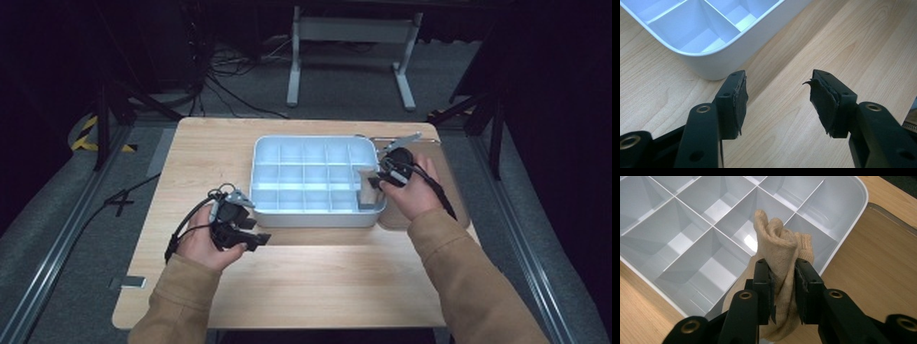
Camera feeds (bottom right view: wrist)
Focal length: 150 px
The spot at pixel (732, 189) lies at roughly 9.4 inches from the camera.
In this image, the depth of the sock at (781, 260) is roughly 3.4 inches.
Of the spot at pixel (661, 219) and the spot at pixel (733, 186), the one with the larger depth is the spot at pixel (733, 186).
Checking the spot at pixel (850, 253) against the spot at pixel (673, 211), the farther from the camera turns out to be the spot at pixel (850, 253).
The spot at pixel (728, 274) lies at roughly 8.3 inches from the camera.
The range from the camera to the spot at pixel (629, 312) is 7.4 inches.
